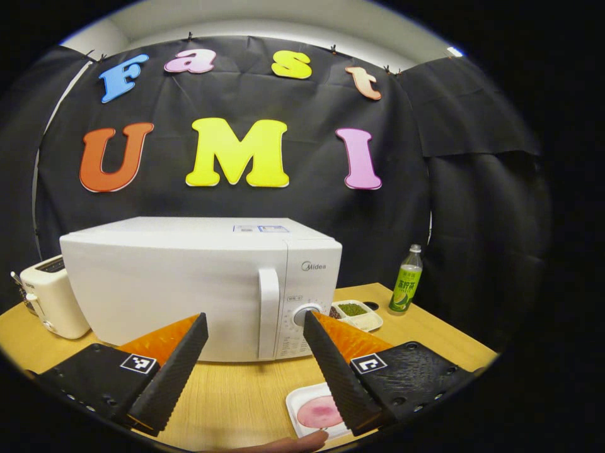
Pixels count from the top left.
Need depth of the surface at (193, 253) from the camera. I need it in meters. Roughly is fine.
Approx. 0.19 meters.
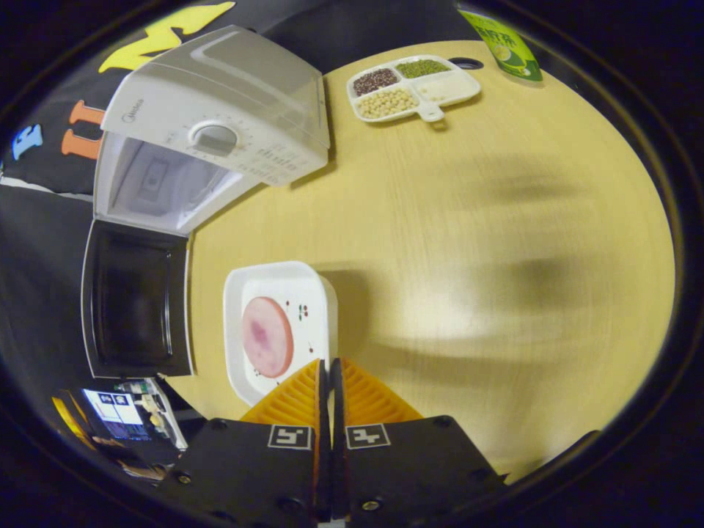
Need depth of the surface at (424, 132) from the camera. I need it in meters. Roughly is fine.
Approx. 0.19 meters.
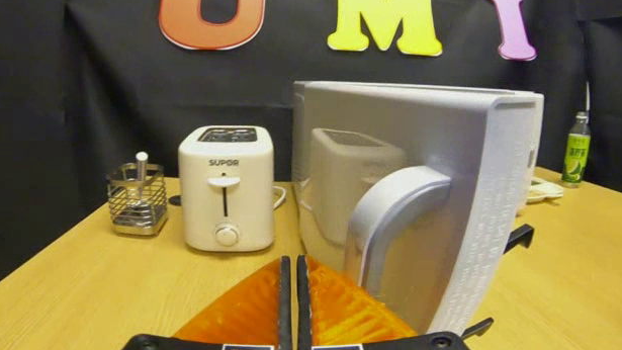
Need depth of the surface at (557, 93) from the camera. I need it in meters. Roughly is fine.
Approx. 0.88 meters.
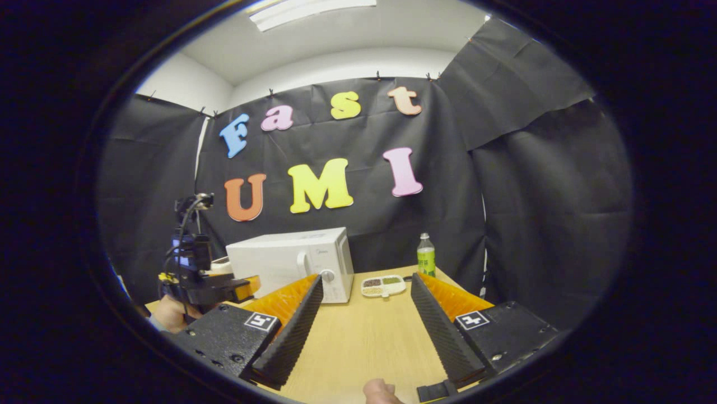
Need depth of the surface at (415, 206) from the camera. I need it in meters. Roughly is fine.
Approx. 0.84 meters.
